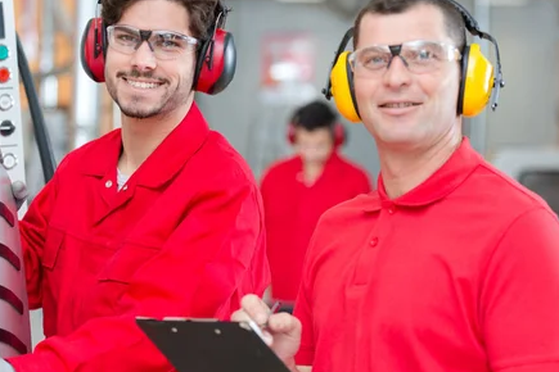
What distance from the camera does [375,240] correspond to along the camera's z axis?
1.55 metres

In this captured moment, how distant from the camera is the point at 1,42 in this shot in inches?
90.2

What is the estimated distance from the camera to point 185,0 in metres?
1.90

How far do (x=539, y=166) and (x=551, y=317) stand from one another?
5024mm

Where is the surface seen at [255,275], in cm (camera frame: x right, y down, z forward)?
(-5, 17, 201)

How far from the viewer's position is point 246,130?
15.8 meters

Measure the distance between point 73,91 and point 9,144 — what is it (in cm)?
273

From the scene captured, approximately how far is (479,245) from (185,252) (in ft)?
1.79

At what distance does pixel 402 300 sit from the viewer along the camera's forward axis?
145 centimetres

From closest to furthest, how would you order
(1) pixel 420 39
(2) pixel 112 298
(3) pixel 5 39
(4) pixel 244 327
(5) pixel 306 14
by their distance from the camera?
1. (4) pixel 244 327
2. (1) pixel 420 39
3. (2) pixel 112 298
4. (3) pixel 5 39
5. (5) pixel 306 14

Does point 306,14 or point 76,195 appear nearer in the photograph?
point 76,195

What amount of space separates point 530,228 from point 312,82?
48.2 ft

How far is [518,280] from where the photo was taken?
1.35 meters

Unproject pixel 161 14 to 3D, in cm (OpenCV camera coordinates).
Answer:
(-21, -31, 188)

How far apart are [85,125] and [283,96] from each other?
11.0m

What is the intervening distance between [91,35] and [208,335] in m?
0.90

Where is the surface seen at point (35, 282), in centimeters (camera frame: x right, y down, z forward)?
(-47, 19, 201)

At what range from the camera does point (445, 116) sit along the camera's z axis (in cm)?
152

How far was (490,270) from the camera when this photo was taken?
4.54ft

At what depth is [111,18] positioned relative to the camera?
1.94 m

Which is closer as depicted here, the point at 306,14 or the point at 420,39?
the point at 420,39

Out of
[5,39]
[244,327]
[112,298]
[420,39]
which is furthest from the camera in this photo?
[5,39]

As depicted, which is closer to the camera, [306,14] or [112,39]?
[112,39]
